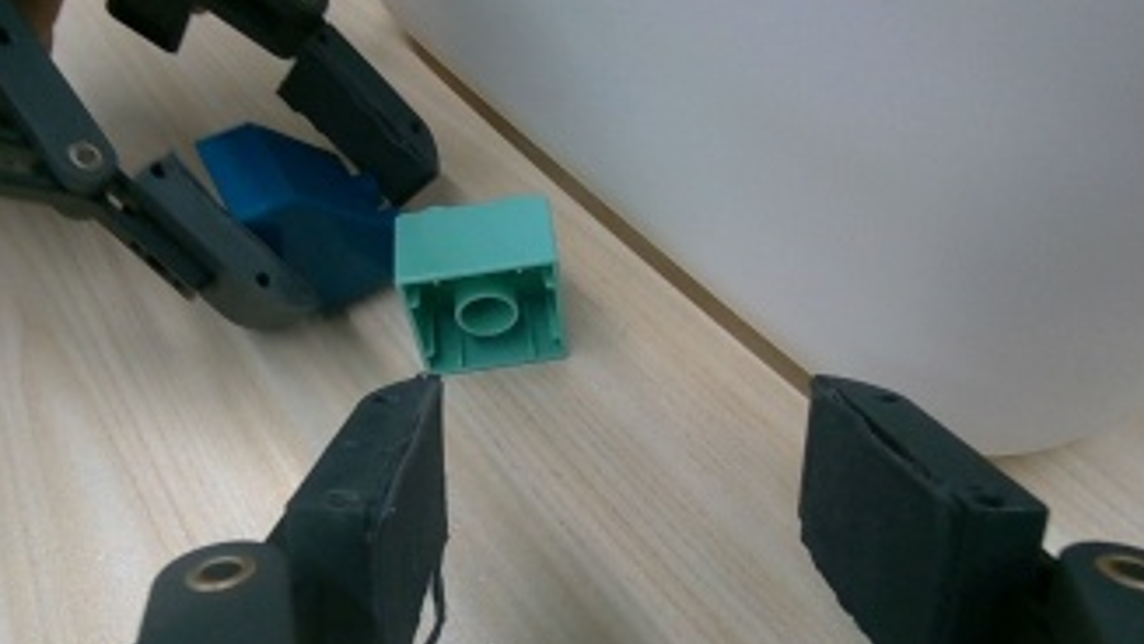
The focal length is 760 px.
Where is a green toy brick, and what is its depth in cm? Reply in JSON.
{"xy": [474, 250], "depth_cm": 14.9}
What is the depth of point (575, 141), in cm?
17.8
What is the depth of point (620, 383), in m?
0.17
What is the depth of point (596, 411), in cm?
16.2
